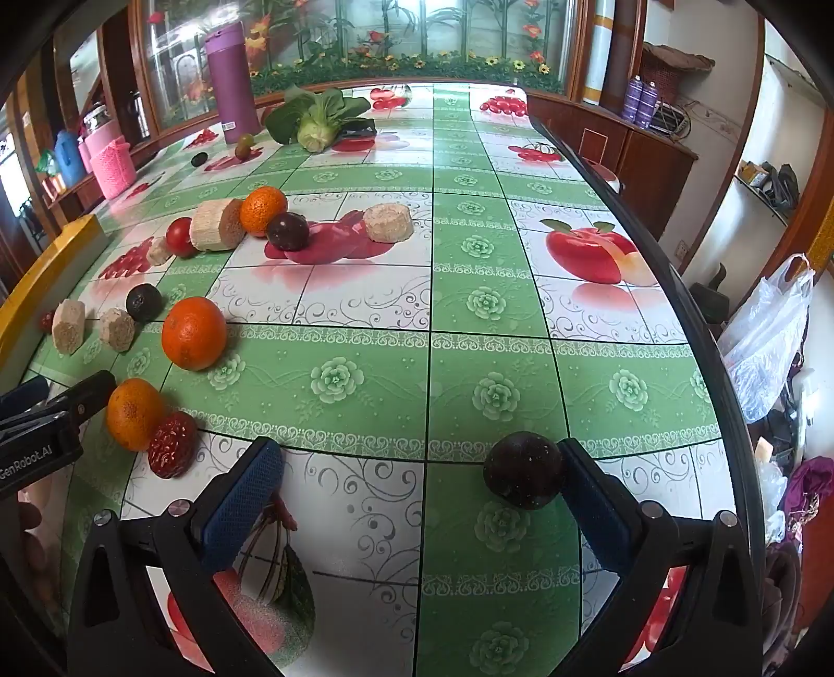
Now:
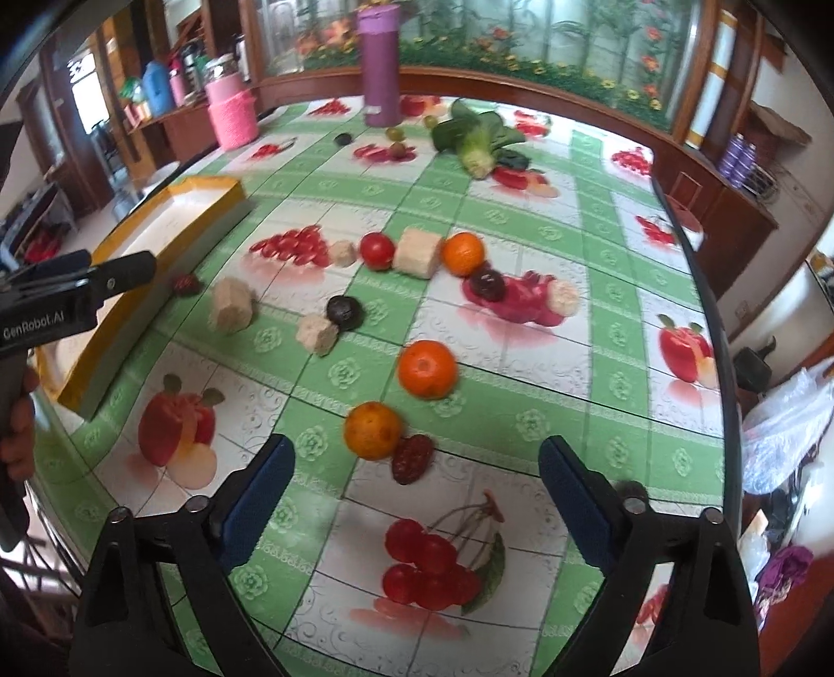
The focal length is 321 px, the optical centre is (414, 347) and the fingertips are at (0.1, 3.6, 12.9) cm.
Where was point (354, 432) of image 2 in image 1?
[108, 415]
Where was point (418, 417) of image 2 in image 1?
[193, 395]
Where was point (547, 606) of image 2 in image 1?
[415, 668]
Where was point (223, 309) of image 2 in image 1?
[55, 328]
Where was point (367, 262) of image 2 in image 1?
[176, 252]
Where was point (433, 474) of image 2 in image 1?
[202, 464]
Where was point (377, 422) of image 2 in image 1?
[122, 398]
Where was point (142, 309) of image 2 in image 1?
[18, 349]
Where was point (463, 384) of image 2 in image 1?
[245, 346]
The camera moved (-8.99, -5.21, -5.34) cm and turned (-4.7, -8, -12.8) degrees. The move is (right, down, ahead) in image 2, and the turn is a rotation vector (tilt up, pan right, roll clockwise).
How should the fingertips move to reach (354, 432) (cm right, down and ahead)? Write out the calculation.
In image 1: (108, 415)
Lens distortion: too large to triangulate
Depth by eye ~ 16.1 cm
Right of the camera ~ -3.1 cm
Down from the camera ~ 4.4 cm
From the fingertips = (right, down, depth) - fingertips = (-3.1, 4.4, 16.1) - (0.1, 3.6, 12.9) = (-3.2, 0.8, 3.2) cm
Between the fingers? no
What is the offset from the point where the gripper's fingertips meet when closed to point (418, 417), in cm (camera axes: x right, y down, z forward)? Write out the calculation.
In image 1: (193, 395)
Lens distortion: too large to triangulate
Depth by eye ~ 19.1 cm
Right of the camera = (x - centre x) * depth / focal length = (418 - 414) * 19.1 / 321 = 0.2 cm
Down from the camera = (y - centre y) * depth / focal length = (417 - 347) * 19.1 / 321 = 4.2 cm
From the fingertips = (right, down, depth) - fingertips = (0.2, 4.2, 19.1) - (0.1, 3.6, 12.9) = (0.1, 0.6, 6.2) cm
Between the fingers? no
